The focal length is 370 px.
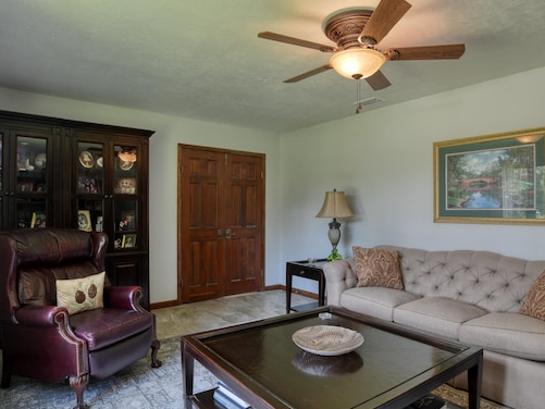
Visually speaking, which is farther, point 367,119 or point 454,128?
point 367,119

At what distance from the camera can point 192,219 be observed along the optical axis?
17.0ft

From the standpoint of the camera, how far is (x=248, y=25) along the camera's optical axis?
8.12 feet

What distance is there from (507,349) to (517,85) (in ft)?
7.53

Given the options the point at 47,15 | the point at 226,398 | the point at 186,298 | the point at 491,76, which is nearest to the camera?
the point at 226,398

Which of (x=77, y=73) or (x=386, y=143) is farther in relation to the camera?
(x=386, y=143)

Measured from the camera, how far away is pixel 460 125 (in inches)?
141

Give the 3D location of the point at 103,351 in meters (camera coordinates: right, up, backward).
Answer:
(-1.12, -0.99, -2.55)

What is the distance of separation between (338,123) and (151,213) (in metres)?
2.71

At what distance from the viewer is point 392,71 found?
319cm

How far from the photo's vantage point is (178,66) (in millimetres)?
3214

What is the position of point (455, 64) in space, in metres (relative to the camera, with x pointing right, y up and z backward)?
(1.51, 1.15, -2.97)

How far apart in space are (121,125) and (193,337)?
3220mm

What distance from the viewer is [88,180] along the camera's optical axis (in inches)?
160

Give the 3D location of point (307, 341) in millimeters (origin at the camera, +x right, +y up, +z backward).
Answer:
(198, -767, -2054)

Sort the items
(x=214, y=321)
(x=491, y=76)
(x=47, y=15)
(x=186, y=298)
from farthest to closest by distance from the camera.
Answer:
(x=186, y=298) > (x=214, y=321) > (x=491, y=76) > (x=47, y=15)

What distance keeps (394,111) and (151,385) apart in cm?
362

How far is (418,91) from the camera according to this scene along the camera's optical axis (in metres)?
3.72

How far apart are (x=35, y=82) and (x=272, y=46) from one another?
2.44 m

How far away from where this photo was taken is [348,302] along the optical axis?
3.39 meters

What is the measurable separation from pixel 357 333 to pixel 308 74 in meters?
1.71

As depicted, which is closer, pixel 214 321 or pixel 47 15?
pixel 47 15

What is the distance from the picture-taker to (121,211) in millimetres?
4244
